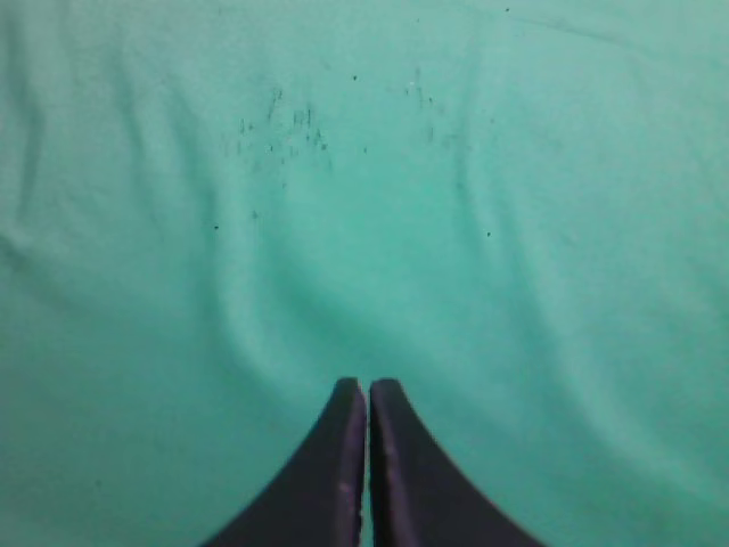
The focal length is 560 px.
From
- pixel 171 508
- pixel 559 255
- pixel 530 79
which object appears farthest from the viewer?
pixel 530 79

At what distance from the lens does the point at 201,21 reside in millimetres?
324

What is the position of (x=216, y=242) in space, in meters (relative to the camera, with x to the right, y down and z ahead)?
(-0.077, -0.006, 0.286)

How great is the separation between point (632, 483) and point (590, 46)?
0.735ft

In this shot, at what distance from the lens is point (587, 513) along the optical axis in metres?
0.246

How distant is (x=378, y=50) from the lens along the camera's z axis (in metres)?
0.314

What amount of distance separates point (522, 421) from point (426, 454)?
0.617 feet

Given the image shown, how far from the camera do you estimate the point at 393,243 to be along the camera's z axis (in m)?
0.283

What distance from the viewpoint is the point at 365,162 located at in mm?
296

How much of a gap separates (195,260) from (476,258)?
142mm

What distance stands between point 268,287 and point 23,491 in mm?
142

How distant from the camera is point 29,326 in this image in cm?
27.7

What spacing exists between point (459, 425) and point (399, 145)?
14.5 cm

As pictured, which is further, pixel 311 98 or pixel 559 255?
pixel 311 98

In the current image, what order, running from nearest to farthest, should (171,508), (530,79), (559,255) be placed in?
(171,508)
(559,255)
(530,79)

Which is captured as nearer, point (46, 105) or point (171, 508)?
point (171, 508)

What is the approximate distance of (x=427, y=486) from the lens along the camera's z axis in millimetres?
77

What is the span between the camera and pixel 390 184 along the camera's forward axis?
292mm

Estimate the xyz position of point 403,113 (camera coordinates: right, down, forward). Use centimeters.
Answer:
(2.0, -7.6, 30.3)

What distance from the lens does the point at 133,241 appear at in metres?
0.288

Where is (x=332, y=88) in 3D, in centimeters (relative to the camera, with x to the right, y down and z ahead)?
(-1.9, -9.1, 30.9)

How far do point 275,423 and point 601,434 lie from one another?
149mm
